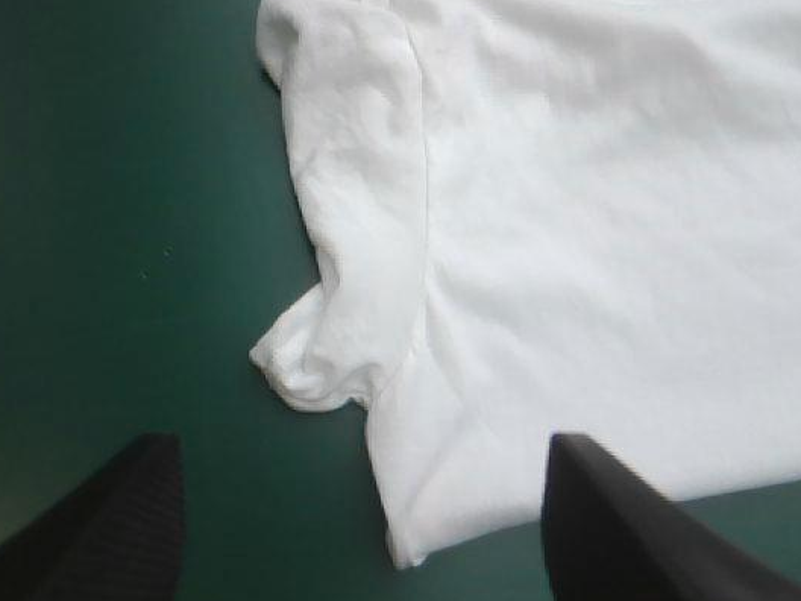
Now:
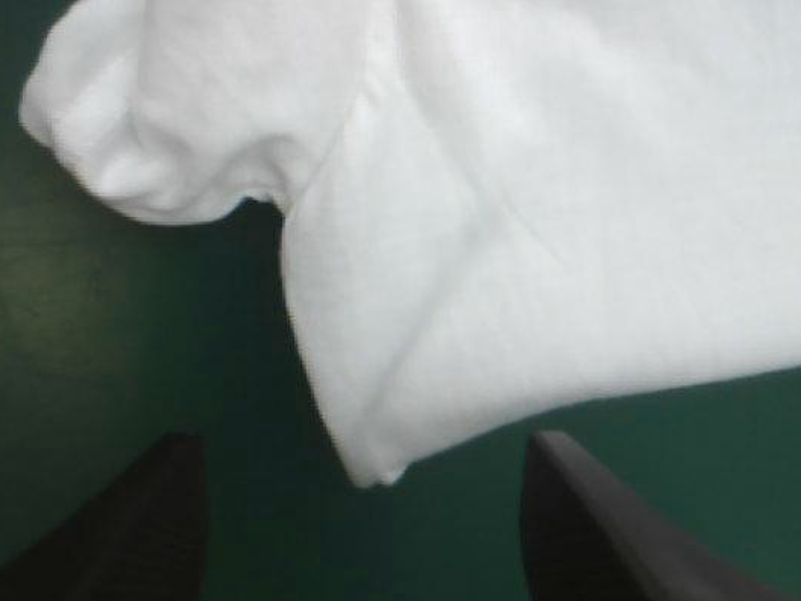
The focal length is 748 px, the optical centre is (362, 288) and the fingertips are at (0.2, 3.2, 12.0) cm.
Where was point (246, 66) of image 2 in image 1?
[363, 332]
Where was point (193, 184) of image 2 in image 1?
[330, 385]
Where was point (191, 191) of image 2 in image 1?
[329, 389]
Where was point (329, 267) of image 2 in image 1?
[391, 431]
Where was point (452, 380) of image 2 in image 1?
[450, 502]
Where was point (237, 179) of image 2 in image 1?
[349, 387]
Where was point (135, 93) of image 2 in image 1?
[310, 344]
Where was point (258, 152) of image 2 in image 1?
[362, 372]
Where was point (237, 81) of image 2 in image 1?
[358, 338]
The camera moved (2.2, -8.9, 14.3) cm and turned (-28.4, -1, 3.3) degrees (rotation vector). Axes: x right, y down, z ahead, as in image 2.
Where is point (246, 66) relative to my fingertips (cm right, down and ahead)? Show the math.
Same point in image 1: (363, 332)
Lens distortion: small
Corrected for the turn = (363, 332) rotated by (28.4, 1, -3.3) degrees = (368, -62)
Shift in y = -62 - 66 = -128 px
Pixels from centre = -62 - 288 = -350 px
Depth = (focal length · move down - pixels from centre · move ahead) / shift = (748 · (-8.9) - (-350) · 14.3) / (-128) = (-6657.2 - (-5005)) / (-128) = -1652.2 / (-128) = 12.9 cm
Right of the camera = (x - centre x) · depth / focal length = (246 - 362) · 12.9 / 748 = -2.0 cm
Down from the camera = (y - centre y) · depth / focal length = (66 - 288) · 12.9 / 748 = -3.8 cm
Offset = (right, down, depth) - fingertips = (-2.0, -3.8, 12.9) - (0.2, 3.2, 12.0) = (-2.2, -7.0, 0.9) cm
Between the fingers? no
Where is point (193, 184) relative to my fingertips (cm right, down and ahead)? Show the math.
Same point in image 1: (330, 385)
Lens distortion: small
Corrected for the turn = (330, 385) rotated by (28.4, 1, -3.3) degrees = (336, 2)
Shift in y = 2 - 184 = -182 px
Pixels from centre = 2 - 288 = -286 px
Depth = (focal length · move down - pixels from centre · move ahead) / shift = (748 · (-8.9) - (-286) · 14.3) / (-182) = (-6657.2 - (-4089.8)) / (-182) = -2567.4 / (-182) = 14.1 cm
Right of the camera = (x - centre x) · depth / focal length = (193 - 362) · 14.1 / 748 = -3.2 cm
Down from the camera = (y - centre y) · depth / focal length = (184 - 288) · 14.1 / 748 = -2.0 cm
Offset = (right, down, depth) - fingertips = (-3.2, -2.0, 14.1) - (0.2, 3.2, 12.0) = (-3.4, -5.2, 2.1) cm
Between the fingers? no
